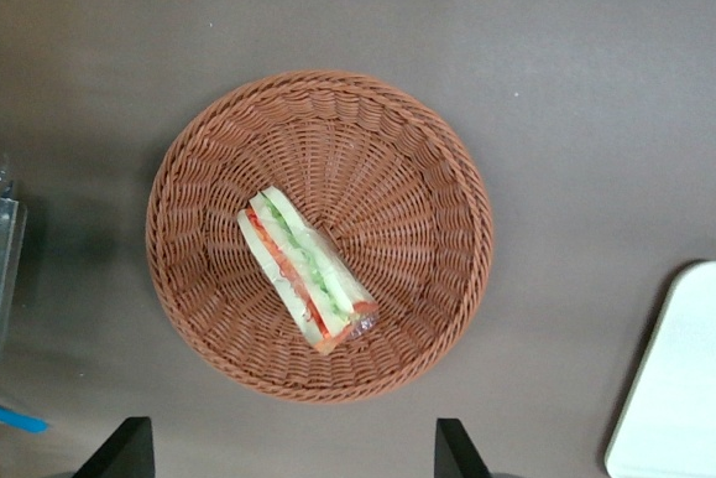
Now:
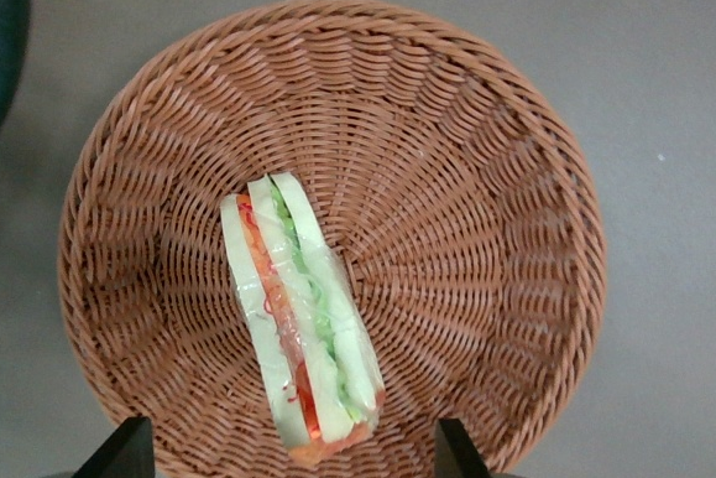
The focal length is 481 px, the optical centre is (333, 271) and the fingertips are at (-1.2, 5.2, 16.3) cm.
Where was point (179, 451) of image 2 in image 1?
[261, 375]
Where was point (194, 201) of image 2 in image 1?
[220, 220]
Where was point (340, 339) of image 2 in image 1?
[327, 280]
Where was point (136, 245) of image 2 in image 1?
[194, 258]
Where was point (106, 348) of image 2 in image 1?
[197, 326]
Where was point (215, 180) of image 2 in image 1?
[229, 202]
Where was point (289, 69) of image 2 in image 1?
[252, 122]
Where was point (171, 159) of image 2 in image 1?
[197, 199]
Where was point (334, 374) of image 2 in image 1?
[328, 300]
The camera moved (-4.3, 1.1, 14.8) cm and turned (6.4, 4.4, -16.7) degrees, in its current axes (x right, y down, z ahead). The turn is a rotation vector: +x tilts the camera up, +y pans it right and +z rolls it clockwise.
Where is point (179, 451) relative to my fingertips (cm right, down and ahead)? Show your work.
Match in image 1: (261, 375)
Lens distortion: small
With the camera's turn undone = (261, 375) rotated by (-6.4, -4.4, 16.7) degrees = (184, 402)
Disparity in y = 402 - 451 = -49 px
Pixels from centre = 402 - 271 = 131 px
Depth = (focal length * move down - pixels from centre * move ahead) / disparity = (481 * 1.1 - 131 * 14.8) / (-49) = (529.1 - 1938.8) / (-49) = -1409.7 / (-49) = 28.8 cm
Right of the camera = (x - centre x) * depth / focal length = (179 - 333) * 28.8 / 481 = -9.2 cm
Down from the camera = (y - centre y) * depth / focal length = (451 - 271) * 28.8 / 481 = 10.8 cm
Offset = (right, down, depth) - fingertips = (-9.2, 10.8, 28.8) - (-1.2, 5.2, 16.3) = (-8.0, 5.6, 12.5) cm
Would the fingertips close on that exact spot? no
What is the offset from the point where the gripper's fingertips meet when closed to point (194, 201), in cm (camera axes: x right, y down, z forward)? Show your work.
Match in image 1: (220, 220)
Lens distortion: small
With the camera's turn undone = (220, 220) rotated by (-6.4, -4.4, 16.7) degrees = (194, 237)
Disparity in y = 237 - 201 = 36 px
Pixels from centre = 237 - 271 = -34 px
Depth = (focal length * move down - pixels from centre * move ahead) / disparity = (481 * 1.1 - (-34) * 14.8) / 36 = (529.1 - (-503.2)) / 36 = 1032.3 / 36 = 28.7 cm
Right of the camera = (x - centre x) * depth / focal length = (194 - 333) * 28.7 / 481 = -8.3 cm
Down from the camera = (y - centre y) * depth / focal length = (201 - 271) * 28.7 / 481 = -4.2 cm
Offset = (right, down, depth) - fingertips = (-8.3, -4.2, 28.7) - (-1.2, 5.2, 16.3) = (-7.1, -9.4, 12.4) cm
Would the fingertips close on that exact spot? no
